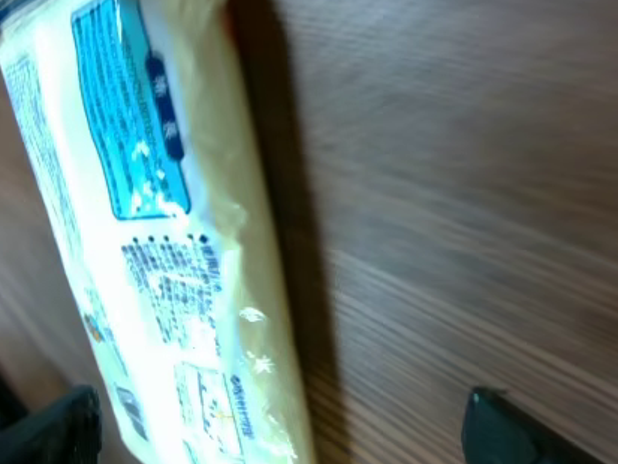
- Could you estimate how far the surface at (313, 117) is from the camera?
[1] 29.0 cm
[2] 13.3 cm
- 2
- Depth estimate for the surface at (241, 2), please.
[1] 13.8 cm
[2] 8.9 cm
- 1
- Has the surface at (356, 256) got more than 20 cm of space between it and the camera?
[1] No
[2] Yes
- 1
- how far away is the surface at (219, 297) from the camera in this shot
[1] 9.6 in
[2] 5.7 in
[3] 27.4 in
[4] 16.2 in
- 2
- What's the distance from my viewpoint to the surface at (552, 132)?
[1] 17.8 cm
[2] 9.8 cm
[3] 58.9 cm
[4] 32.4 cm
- 2
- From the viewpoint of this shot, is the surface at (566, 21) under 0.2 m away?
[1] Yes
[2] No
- 1
